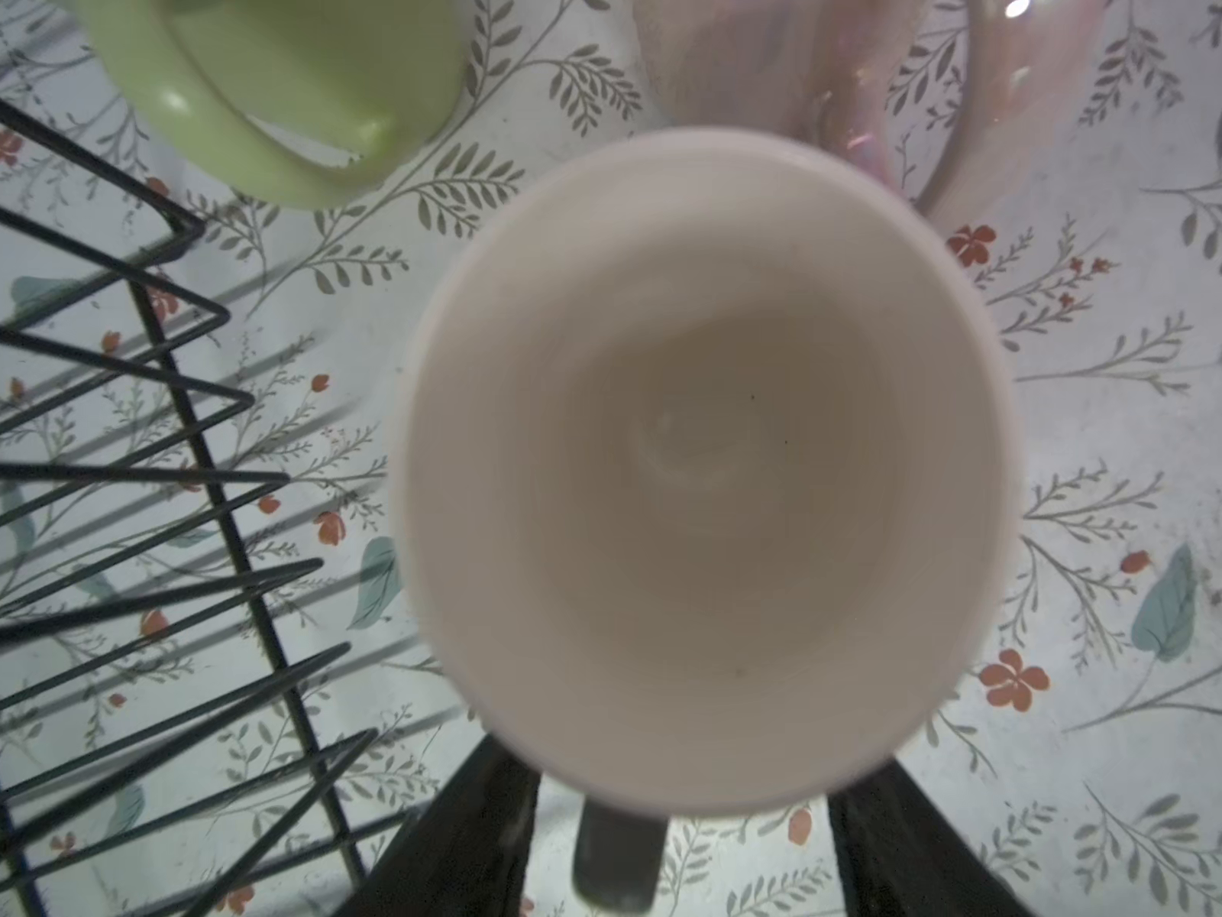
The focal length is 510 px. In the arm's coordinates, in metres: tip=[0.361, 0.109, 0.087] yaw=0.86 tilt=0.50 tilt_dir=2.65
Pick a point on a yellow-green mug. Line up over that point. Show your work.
Yellow-green mug: at (348, 71)
Where the gripper would land: (684, 742)
Offset right in the picture ≈ -0.088 m
Offset up in the picture ≈ 0.139 m
Picture right, in the arm's axes = (cos(yaw), sin(yaw)) = (cos(0.86), sin(0.86)) = (0.652, 0.758)
Picture up, in the arm's axes = (-sin(yaw), cos(yaw)) = (-0.758, 0.652)
Move = offset right × picture right + offset up × picture up = -0.088 × (0.652, 0.758) + 0.139 × (-0.758, 0.652) = (-0.163, 0.024) m
New position = tip + move = (0.361, 0.109) + (-0.163, 0.024) = (0.198, 0.133) m
Distance to move = √((-0.163)² + 0.024²) = 0.165 m
Lined up to begin with (within 0.02 m)? 0.165 ≥ 0.02, so no
